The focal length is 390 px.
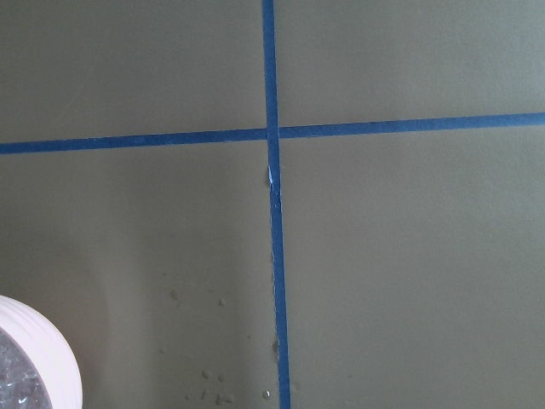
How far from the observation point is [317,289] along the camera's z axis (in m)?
0.35

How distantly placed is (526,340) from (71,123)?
1.486ft

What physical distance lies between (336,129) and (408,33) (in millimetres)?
103

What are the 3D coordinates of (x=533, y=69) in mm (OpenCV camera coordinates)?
(224, -116, 338)

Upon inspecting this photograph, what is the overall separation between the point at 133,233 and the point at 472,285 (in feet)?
1.01

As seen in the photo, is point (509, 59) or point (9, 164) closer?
point (509, 59)

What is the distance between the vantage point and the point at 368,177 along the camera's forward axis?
0.35 m

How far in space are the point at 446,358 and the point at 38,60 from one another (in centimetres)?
45.7

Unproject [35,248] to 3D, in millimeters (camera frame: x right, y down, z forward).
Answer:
(-222, 42, 366)

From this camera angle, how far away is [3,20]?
358 mm

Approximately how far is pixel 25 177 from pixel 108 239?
0.10 m

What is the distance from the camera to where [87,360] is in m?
0.37

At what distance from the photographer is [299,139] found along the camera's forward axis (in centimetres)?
35.0

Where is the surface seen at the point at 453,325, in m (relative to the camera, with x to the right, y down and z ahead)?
(0.160, 0.109, 0.351)

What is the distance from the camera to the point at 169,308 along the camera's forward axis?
36.2 centimetres

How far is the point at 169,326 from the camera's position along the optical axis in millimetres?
362

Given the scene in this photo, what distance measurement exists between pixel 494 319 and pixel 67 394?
1.160 ft

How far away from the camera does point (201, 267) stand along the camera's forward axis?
0.36 meters

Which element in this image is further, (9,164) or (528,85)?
(9,164)

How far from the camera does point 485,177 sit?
0.34m
